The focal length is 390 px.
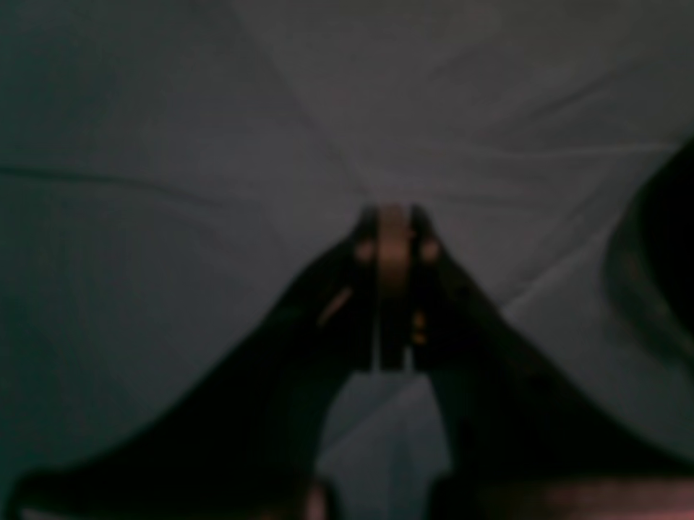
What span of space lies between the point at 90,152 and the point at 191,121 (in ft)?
0.12

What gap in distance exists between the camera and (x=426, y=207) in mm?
165

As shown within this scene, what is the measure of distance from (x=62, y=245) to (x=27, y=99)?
0.05m

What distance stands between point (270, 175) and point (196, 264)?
0.05 m

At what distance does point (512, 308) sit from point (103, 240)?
0.561ft

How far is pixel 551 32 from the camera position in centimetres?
16.0

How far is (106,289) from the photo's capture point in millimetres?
161

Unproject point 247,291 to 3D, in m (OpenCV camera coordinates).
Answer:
(-0.039, 0.013, 0.165)

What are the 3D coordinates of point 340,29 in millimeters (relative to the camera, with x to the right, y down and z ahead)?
(-2, -89, 154)

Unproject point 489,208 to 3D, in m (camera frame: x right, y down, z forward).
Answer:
(0.063, -0.023, 0.168)

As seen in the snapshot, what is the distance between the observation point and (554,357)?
0.588 feet

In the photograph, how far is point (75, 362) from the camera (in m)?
0.16

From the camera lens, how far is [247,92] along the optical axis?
155 millimetres

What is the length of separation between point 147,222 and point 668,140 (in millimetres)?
232

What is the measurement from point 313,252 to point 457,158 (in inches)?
2.86

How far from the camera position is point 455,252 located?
0.17m

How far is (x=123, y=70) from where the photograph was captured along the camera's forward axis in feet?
0.50

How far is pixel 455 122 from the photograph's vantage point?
162 millimetres
